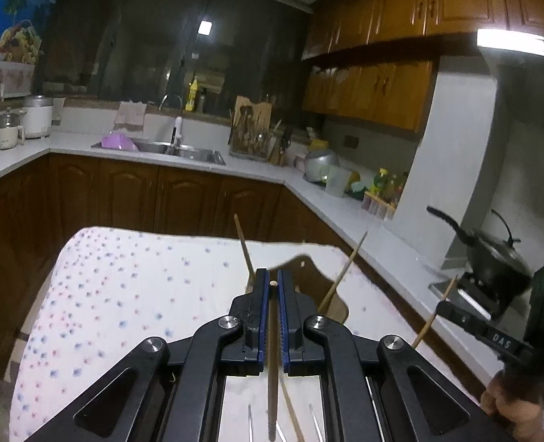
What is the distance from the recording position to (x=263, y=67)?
1.736 meters

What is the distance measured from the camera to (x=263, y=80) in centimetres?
178.0

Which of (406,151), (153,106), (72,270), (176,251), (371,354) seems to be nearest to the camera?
(371,354)

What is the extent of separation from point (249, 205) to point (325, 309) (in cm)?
111.5

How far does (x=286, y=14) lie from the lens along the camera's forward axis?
1.568 metres

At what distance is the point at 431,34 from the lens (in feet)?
2.037

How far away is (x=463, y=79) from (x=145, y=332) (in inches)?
51.07

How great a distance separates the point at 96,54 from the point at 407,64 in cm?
216.3

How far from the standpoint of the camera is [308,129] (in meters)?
1.989

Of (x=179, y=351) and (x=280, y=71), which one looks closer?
(x=179, y=351)

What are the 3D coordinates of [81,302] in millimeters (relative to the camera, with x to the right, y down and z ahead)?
(-343, 151, 329)

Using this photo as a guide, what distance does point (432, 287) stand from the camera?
605 millimetres

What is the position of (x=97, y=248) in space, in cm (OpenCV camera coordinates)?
(-41.3, 6.8, 47.7)

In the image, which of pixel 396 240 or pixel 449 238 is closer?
pixel 449 238

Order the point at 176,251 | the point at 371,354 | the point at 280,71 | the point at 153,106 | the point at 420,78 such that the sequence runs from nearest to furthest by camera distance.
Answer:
the point at 371,354 → the point at 176,251 → the point at 420,78 → the point at 153,106 → the point at 280,71

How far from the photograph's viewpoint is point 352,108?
129.9 cm

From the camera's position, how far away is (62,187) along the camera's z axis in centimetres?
100.7

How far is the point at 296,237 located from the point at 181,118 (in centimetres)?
108.8

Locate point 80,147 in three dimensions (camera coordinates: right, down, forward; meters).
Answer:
(-1.054, -0.392, 1.014)

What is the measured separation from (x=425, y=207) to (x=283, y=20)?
1.874 m

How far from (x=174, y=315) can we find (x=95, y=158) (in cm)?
110.2

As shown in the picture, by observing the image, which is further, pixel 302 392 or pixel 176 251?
pixel 176 251

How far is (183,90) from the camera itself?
1.620 meters
